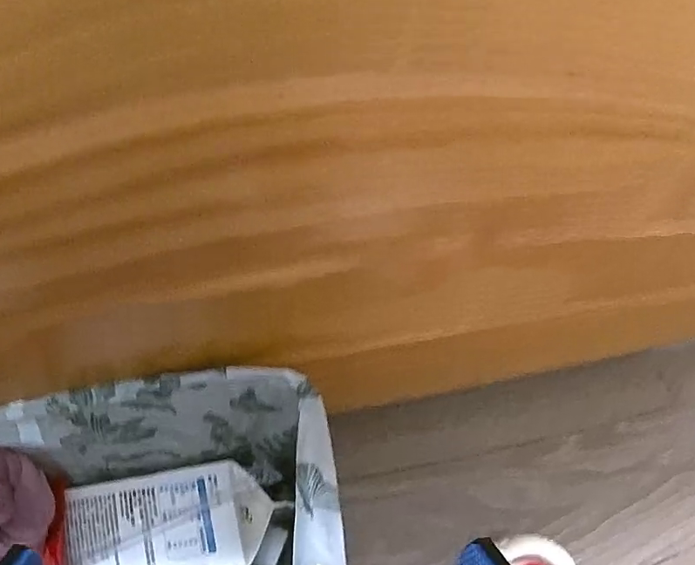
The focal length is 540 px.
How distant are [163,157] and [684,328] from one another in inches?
17.13

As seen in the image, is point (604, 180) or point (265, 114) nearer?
point (265, 114)

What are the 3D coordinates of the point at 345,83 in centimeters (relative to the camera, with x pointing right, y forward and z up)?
(0.1, 13.2, 5.2)

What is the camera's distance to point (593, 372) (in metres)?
0.477

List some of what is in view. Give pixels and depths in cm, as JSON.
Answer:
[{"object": "white carton", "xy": [160, 530], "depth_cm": 27.6}]

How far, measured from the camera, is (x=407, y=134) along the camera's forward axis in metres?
0.153

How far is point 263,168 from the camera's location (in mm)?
150

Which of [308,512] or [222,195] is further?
[308,512]

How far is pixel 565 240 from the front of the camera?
0.225 m

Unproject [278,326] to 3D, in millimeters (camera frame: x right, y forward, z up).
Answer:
(-29, 229, -19)

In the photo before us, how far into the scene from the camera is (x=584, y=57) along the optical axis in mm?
138

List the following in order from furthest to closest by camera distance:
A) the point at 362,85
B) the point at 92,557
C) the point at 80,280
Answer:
the point at 92,557 → the point at 80,280 → the point at 362,85

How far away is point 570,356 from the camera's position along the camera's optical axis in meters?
0.378

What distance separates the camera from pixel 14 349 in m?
0.183

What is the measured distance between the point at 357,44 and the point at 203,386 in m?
0.171

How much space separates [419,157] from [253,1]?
0.241ft

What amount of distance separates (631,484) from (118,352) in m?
0.445

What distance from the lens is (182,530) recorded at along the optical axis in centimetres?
27.7
